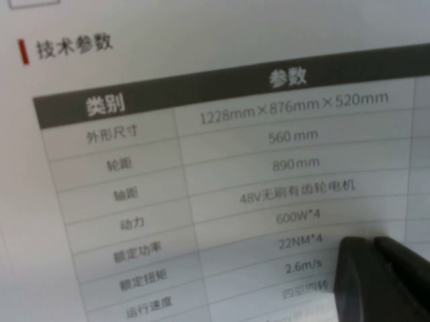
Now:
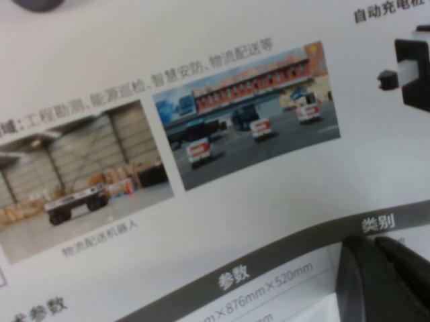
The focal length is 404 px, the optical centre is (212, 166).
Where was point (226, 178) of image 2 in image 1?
out of view
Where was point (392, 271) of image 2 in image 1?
on the gripper
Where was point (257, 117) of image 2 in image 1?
out of view
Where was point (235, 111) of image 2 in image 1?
out of view
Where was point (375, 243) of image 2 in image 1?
on the gripper
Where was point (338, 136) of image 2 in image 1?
out of view
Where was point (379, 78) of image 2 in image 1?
out of view
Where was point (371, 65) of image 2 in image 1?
out of view
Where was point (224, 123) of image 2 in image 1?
out of view
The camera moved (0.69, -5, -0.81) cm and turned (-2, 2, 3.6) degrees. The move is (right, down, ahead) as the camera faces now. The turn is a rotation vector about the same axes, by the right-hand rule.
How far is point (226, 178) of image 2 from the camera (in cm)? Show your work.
In image 1: out of view, so can't triangulate
Estimated depth ≈ 9.6 cm
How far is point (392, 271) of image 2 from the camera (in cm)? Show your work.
In image 1: it moves with the camera, so can't triangulate
Estimated depth ≈ 9.1 cm
